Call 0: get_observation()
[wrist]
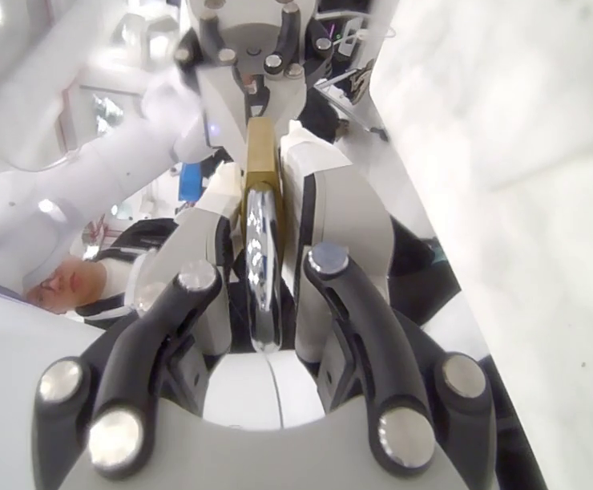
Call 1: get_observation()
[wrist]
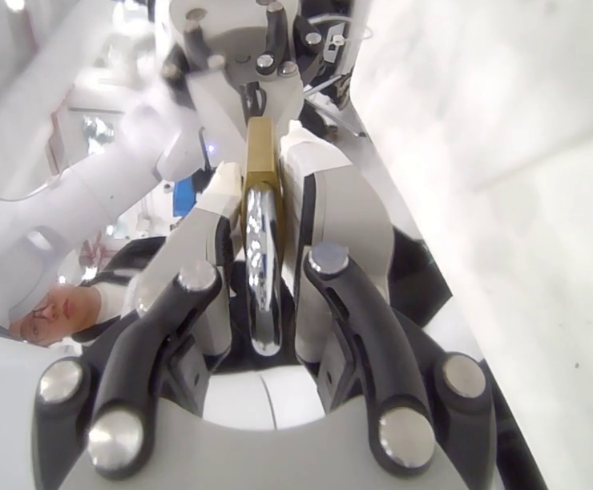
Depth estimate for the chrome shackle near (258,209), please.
~10.3 cm
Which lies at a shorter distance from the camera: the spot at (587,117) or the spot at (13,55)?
the spot at (587,117)
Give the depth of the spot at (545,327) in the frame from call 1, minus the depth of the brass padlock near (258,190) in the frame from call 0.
14.6 cm
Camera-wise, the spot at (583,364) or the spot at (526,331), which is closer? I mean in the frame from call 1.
the spot at (583,364)
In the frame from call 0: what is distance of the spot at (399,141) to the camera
~47.4 cm
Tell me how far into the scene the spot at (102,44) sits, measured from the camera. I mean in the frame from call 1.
~449.0 cm
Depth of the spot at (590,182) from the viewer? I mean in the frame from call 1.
~21.7 cm
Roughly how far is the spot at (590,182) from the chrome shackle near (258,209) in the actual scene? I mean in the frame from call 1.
~20.9 cm
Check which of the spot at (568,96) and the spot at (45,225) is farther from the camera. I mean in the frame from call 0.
the spot at (45,225)
